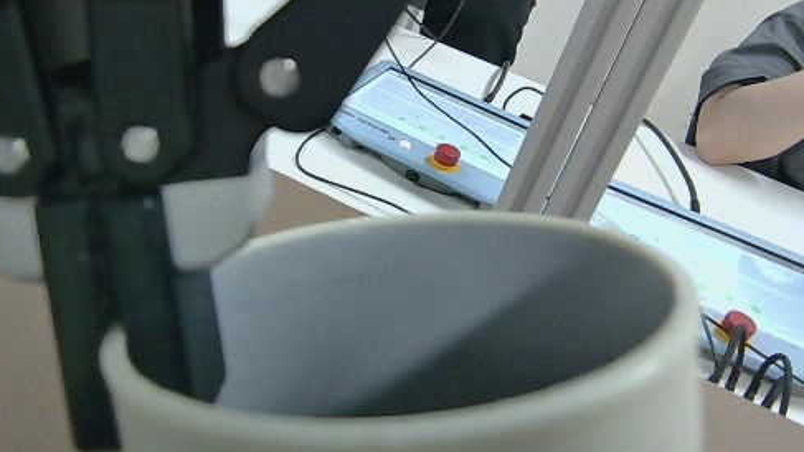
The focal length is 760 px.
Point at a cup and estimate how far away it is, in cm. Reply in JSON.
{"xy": [448, 373], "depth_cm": 15.2}
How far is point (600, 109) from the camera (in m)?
0.480
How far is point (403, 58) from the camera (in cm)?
116.6
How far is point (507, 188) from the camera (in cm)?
52.6
